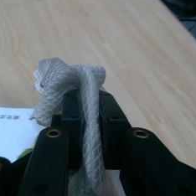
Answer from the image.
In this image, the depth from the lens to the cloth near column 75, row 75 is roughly 10 cm.
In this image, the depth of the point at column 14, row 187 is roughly 6 cm.
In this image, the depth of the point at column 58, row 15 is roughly 36 cm.
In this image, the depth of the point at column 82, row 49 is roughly 34 cm.
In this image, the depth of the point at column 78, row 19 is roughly 37 cm.
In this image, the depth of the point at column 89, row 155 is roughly 8 cm.
